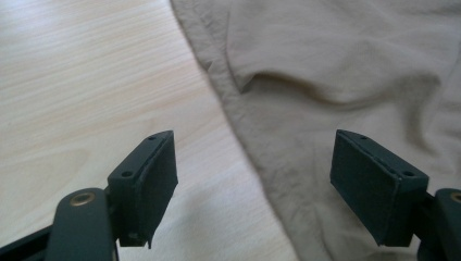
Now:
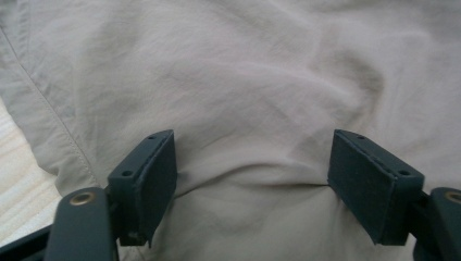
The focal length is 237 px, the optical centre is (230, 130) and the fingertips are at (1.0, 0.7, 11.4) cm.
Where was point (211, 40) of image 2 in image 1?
[385, 20]
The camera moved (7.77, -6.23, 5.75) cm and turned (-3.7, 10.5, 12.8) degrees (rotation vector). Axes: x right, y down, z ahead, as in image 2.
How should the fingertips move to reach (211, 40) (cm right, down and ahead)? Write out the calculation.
Same point in image 1: (385, 20)
Lens distortion: small
Corrected for the turn = (385, 20) rotated by (3.7, -10.5, -12.8) degrees = (306, -14)
Parallax in x = 306 − 211 = 95 px
Pixels from centre = 306 − 230 = 76 px
Depth = (focal length × move right − pixels from centre × move ahead) / parallax = (237 × 7.77 − 76 × 5.75) / 95 = (1841.49 − 437) / 95 = 1404.49 / 95 = 14.8 cm
Right of the camera = (x − centre x) × depth / focal length = (211 − 230) × 14.8 / 237 = -1.2 cm
Down from the camera = (y − centre y) × depth / focal length = (40 − 130) × 14.8 / 237 = -5.6 cm
From the fingertips = (right, down, depth) − fingertips = (-1.2, -5.6, 14.8) − (1.0, 0.7, 11.4) = (-2.2, -6.3, 3.4) cm
If I closed now, would that point be between the fingertips? no
